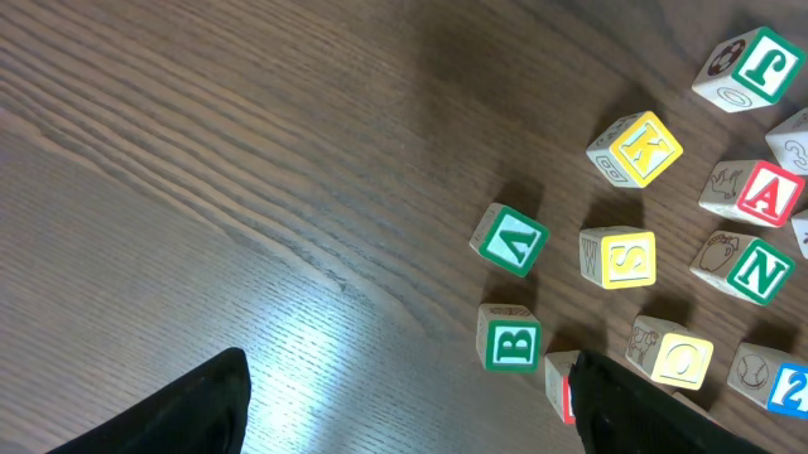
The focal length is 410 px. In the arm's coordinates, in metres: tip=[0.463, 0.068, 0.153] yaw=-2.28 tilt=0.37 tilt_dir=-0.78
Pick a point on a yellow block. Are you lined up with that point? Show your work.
Yellow block: pixel (686, 352)
Where the gripper would land: (397, 258)
Gap right in the image ≈ 0.164 m
Gap up in the image ≈ -0.047 m
Image right, in the arm's axes = (cos(yaw), sin(yaw)) = (cos(-2.28), sin(-2.28)) = (-0.651, -0.759)
Image up, in the arm's axes = (-sin(yaw), cos(yaw)) = (0.759, -0.651)
Move = gap right × image right + gap up × image up = 0.164 × (-0.651, -0.759) + (-0.047) × (0.759, -0.651) = (-0.142, -0.094) m
Target = tip + move = (0.463, 0.068) + (-0.142, -0.094) = (0.321, -0.026) m
Distance to move = √((-0.142)² + (-0.094)²) = 0.170 m
Lined up (within 0.02 m)? 0.170 ≥ 0.02, so no
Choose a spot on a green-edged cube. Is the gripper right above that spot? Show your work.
Green-edged cube: pixel (509, 238)
Where the gripper would land: (397, 258)
Gap right in the image ≈ 0.061 m
Gap up in the image ≈ 0.017 m
Image right, in the arm's axes = (cos(yaw), sin(yaw)) = (cos(-2.28), sin(-2.28)) = (-0.651, -0.759)
Image up, in the arm's axes = (-sin(yaw), cos(yaw)) = (0.759, -0.651)
Move = gap right × image right + gap up × image up = 0.061 × (-0.651, -0.759) + 0.017 × (0.759, -0.651) = (-0.027, -0.057) m
Target = tip + move = (0.463, 0.068) + (-0.027, -0.057) = (0.436, 0.011) m
Distance to move = √((-0.027)² + (-0.057)²) = 0.063 m
Lined up (within 0.02 m)? 0.063 ≥ 0.02, so no
